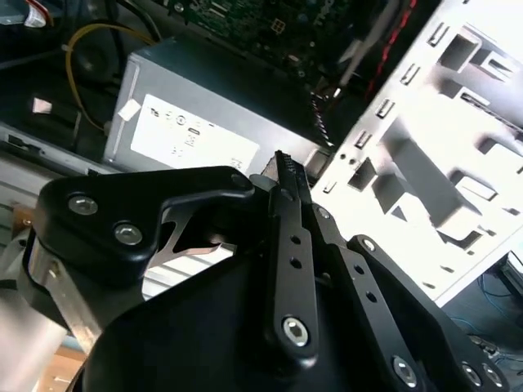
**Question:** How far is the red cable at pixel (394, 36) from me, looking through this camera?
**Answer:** Around 172 mm.

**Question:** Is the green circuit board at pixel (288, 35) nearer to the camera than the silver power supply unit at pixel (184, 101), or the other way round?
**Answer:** The silver power supply unit.

